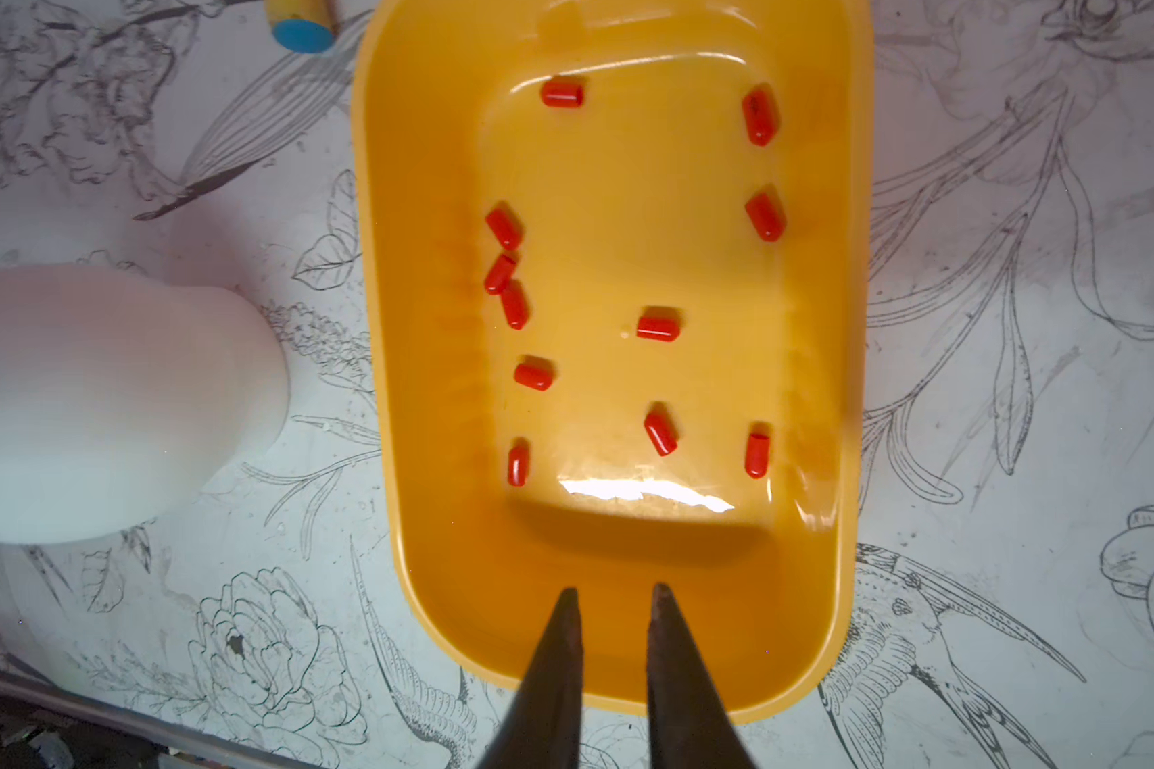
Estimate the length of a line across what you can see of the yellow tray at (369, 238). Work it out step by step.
Actual size ≈ 16.5 cm
Edge pixels: (370, 341), (864, 341)
Size in the image = 864 − 370 = 494 px
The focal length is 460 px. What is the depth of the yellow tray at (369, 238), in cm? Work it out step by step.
Distance from the camera = focal length × actual size / size in the image = 460 × 16.5 / 494 = 15.4 cm
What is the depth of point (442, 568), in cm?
18.8
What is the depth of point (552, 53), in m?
0.195
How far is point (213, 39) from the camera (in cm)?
24.5
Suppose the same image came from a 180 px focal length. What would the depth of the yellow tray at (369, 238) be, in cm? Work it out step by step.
Distance from the camera = focal length × actual size / size in the image = 180 × 16.5 / 494 = 6.0 cm
